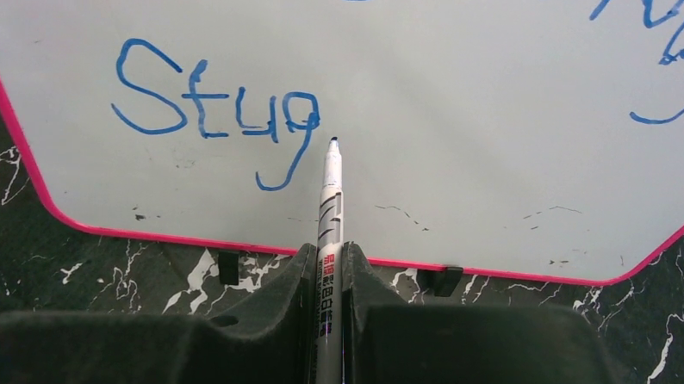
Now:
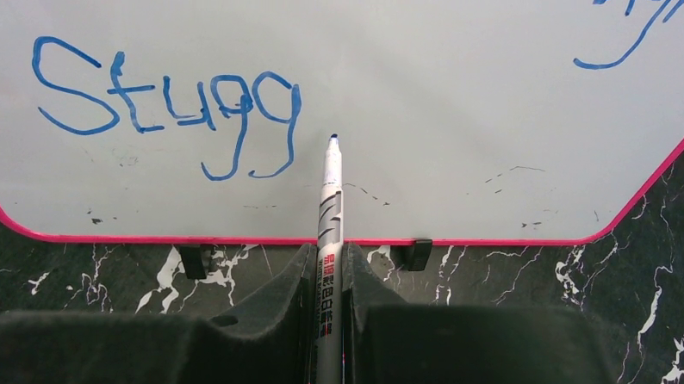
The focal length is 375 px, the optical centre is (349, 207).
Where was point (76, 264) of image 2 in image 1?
[109, 258]
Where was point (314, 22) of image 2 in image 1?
[395, 53]
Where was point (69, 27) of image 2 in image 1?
[161, 32]
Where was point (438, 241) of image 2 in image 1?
[467, 270]
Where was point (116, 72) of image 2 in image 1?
[195, 79]
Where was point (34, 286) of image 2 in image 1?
[65, 275]
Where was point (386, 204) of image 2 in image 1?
[425, 229]
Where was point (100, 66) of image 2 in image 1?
[181, 71]
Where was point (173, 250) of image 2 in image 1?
[206, 252]
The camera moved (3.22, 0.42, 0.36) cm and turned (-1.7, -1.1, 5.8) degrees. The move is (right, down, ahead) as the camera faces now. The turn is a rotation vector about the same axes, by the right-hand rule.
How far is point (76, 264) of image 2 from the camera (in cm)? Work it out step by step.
Same point in image 1: (109, 258)
Lens distortion: small
Without the rotation = (109, 258) rotated by (1.7, 1.1, -5.8) degrees = (126, 269)
Parallax in x = 126 - 76 = 50 px
Pixels from centre = 126 - 349 = -223 px
Depth = (focal length * move right - pixels from centre * move ahead) / parallax = (375 * 3.22 - (-223) * 0.36) / 50 = (1207.5 - (-80.28)) / 50 = 1287.78 / 50 = 25.8 cm
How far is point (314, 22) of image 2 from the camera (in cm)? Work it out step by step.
Same point in image 1: (395, 53)
Lens distortion: small
Without the rotation = (395, 53) rotated by (1.7, 1.1, -5.8) degrees = (386, 35)
Parallax in x = 386 - 314 = 72 px
Pixels from centre = 386 - 349 = 37 px
Depth = (focal length * move right - pixels from centre * move ahead) / parallax = (375 * 3.22 - 37 * 0.36) / 72 = (1207.5 - 13.32) / 72 = 1194.18 / 72 = 16.6 cm
